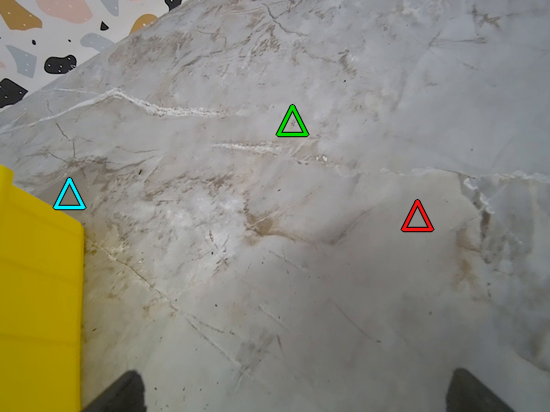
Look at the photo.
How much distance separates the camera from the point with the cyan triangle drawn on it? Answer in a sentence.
The range from the camera to the point with the cyan triangle drawn on it is 324 mm.

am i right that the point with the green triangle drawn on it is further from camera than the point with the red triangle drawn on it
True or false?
True

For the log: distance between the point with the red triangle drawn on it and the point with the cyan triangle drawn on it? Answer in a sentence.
The real-world distance between the point with the red triangle drawn on it and the point with the cyan triangle drawn on it is approximately 322 mm.

